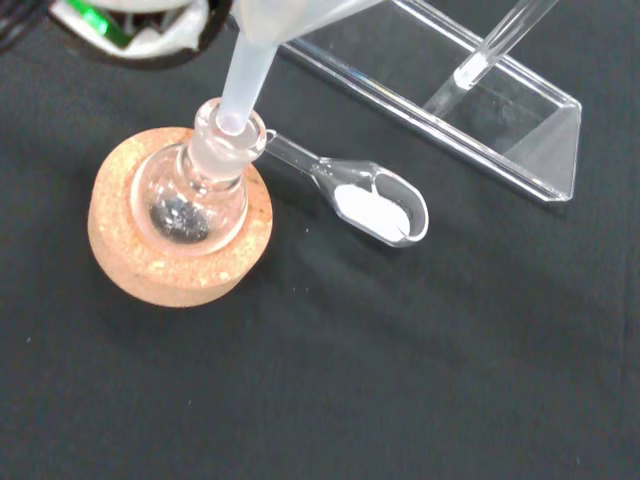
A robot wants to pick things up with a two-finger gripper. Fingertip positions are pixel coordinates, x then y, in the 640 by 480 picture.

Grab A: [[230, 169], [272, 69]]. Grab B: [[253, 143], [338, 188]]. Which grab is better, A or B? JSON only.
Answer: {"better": "A", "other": "finger_hits_object"}

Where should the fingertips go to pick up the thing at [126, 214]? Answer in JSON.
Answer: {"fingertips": [[183, 75], [279, 130]]}

